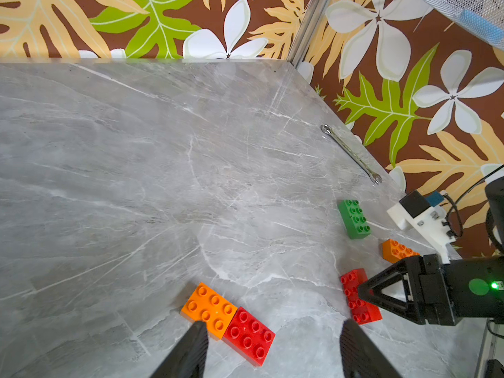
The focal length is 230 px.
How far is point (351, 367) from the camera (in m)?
0.083
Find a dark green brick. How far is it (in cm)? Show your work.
Location: (359, 230)
Edge pixels: (344, 200), (362, 237)
Size in the image = √((362 - 344)² + (237 - 200)²) = 41 px
Actual size ≈ 6.8 cm
Depth = focal length · actual size / size in the image = 230 · 6.8 / 41 = 38.1 cm
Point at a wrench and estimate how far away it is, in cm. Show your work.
Location: (375, 176)
Edge pixels: (322, 125), (380, 182)
Size in the image = √((380 - 322)² + (182 - 125)²) = 81 px
Actual size ≈ 18.1 cm
Depth = focal length · actual size / size in the image = 230 · 18.1 / 81 = 51.4 cm
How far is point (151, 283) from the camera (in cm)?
24.5
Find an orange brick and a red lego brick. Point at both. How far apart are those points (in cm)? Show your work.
Orange brick: pixel (208, 307), depth ≈ 23.8 cm
Red lego brick: pixel (249, 336), depth ≈ 23.6 cm
Gap in the image plane ≈ 5.0 cm
Depth gap = 23.8 - 23.6 = 0.2 cm
Total distance = √(gap in the image plane² + depth gap²) = √(5.0² + 0.2²) = 5.0 cm
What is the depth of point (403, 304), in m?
0.265
